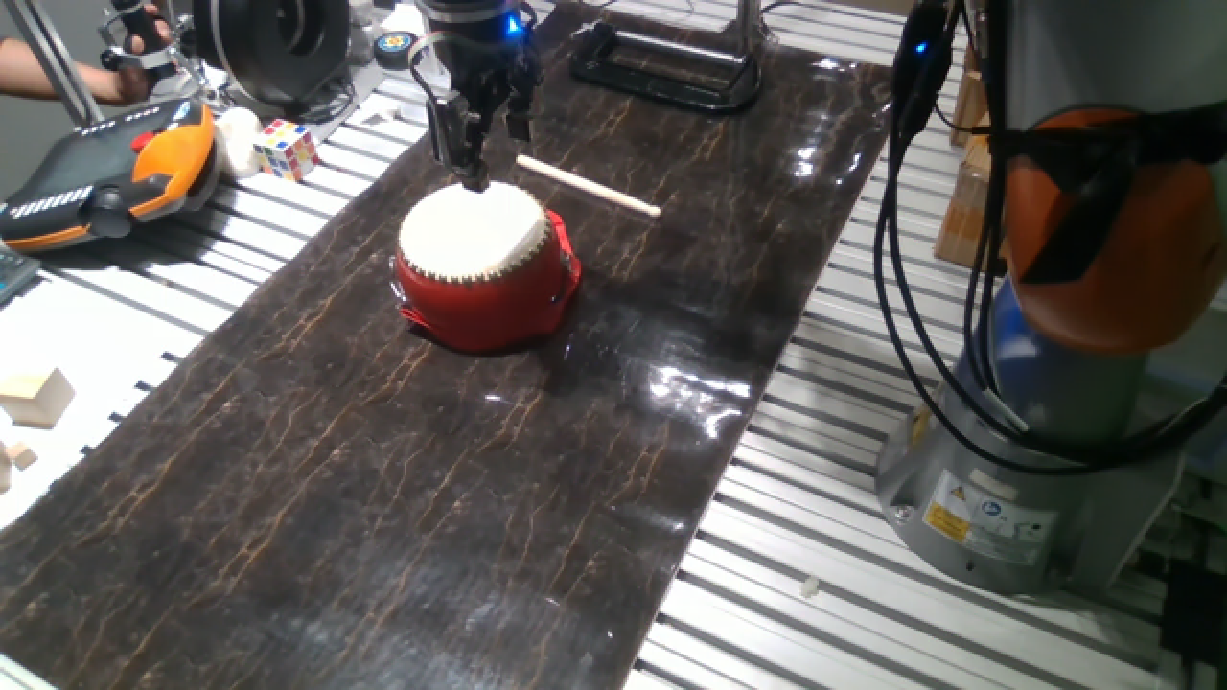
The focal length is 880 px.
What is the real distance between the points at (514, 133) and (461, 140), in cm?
12.5
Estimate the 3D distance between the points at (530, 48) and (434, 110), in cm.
12.9
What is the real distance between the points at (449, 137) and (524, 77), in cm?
13.5
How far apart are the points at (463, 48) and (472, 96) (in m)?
0.045
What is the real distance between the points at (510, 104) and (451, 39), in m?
0.135
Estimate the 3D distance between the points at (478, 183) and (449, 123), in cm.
7.9
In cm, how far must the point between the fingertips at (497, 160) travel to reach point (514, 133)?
4.2
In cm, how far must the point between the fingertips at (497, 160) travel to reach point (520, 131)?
4.2
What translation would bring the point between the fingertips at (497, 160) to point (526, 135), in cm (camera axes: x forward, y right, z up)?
1.9, 2.6, 2.8
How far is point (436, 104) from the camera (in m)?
0.731
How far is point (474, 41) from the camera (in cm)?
71.1
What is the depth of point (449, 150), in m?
0.766
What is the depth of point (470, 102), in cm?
75.2
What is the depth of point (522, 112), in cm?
84.4
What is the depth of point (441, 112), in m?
0.732
